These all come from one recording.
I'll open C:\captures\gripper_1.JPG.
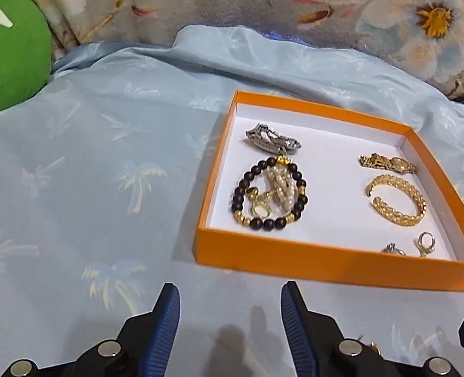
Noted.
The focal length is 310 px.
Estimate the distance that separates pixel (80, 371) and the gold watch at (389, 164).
30.9 centimeters

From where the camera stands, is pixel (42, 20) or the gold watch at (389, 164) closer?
the gold watch at (389, 164)

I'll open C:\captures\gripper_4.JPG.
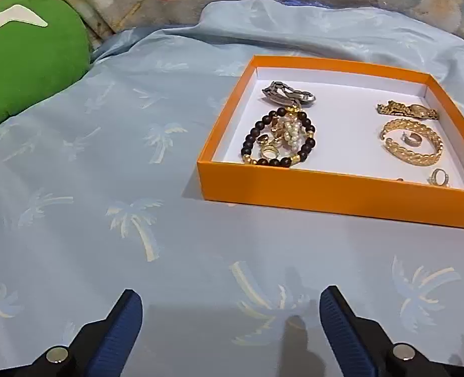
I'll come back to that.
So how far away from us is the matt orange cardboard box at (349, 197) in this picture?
16.9 centimeters

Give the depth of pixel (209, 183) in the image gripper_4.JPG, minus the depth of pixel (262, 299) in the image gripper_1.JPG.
2.9 centimeters

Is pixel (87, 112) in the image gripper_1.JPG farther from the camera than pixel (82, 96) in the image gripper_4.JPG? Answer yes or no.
no

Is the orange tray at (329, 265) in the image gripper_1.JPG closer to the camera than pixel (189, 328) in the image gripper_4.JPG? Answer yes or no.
no

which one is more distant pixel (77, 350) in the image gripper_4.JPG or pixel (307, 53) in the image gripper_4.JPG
pixel (307, 53) in the image gripper_4.JPG

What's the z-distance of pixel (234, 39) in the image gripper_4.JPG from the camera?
39.2 centimeters

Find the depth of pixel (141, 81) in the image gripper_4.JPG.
34.8 centimeters

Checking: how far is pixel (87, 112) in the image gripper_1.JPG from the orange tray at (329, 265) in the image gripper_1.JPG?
26.9 centimeters

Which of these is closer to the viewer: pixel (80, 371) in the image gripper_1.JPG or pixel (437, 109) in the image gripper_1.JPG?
pixel (80, 371) in the image gripper_1.JPG

